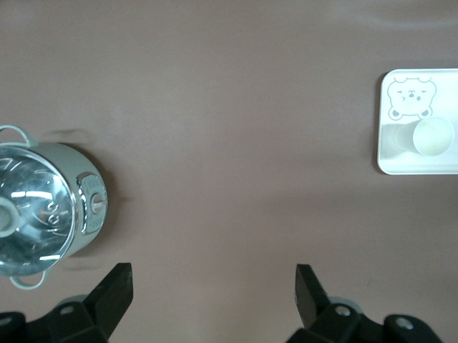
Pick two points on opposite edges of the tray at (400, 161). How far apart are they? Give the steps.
Real size ~ 22.4 cm
Edges: (417, 68), (417, 174)
Size in pixels = 174 - 68 = 106 px
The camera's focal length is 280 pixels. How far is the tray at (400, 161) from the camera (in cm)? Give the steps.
Depth = focal length * real size / size in pixels = 280 * 22.4 / 106 = 59.2 cm
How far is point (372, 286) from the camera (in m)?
0.64
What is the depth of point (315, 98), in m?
0.59
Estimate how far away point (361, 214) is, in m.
0.62
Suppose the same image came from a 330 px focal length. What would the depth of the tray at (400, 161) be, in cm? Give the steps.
Depth = focal length * real size / size in pixels = 330 * 22.4 / 106 = 69.7 cm
